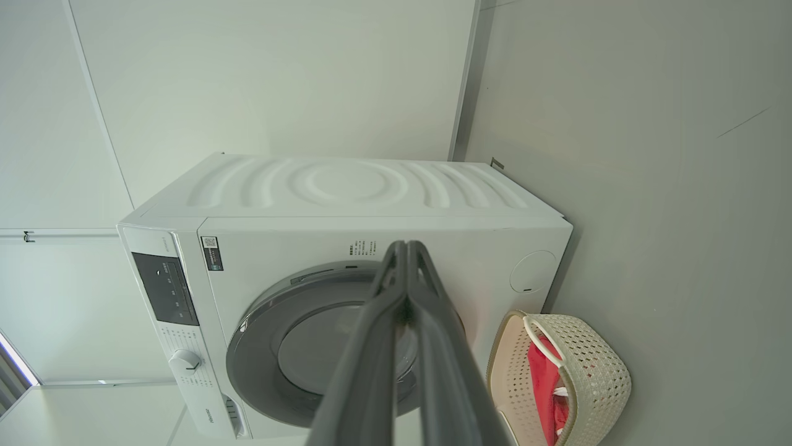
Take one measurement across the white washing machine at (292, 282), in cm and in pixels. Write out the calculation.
Physical size ≈ 68.6 cm
Opposite edges: (156, 329), (539, 200)
Size in the image = sqrt((539 - 156)^2 + (329 - 200)^2) = 404 px
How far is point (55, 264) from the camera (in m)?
0.934
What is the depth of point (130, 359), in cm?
116.7
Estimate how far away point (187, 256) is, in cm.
41.5
